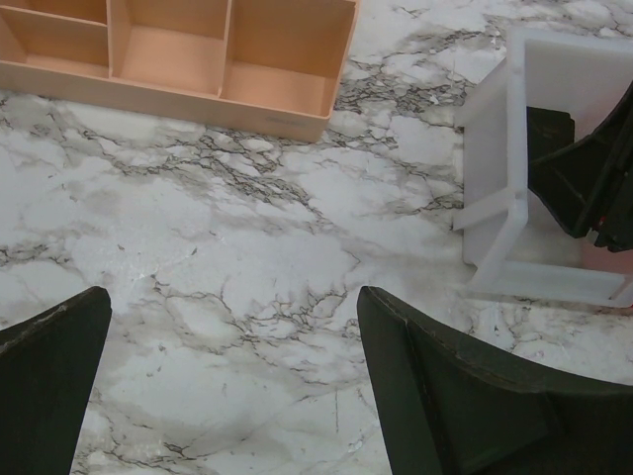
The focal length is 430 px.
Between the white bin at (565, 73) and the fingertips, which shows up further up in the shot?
In the shot, the white bin at (565, 73) appears further up.
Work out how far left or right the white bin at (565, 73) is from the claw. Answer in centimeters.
24.4 centimetres right, approximately.
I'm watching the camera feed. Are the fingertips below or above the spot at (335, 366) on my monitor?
The fingertips appear above the spot at (335, 366) in the 2D image.
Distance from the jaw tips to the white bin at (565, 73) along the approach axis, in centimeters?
Around 22.2 centimetres forward.
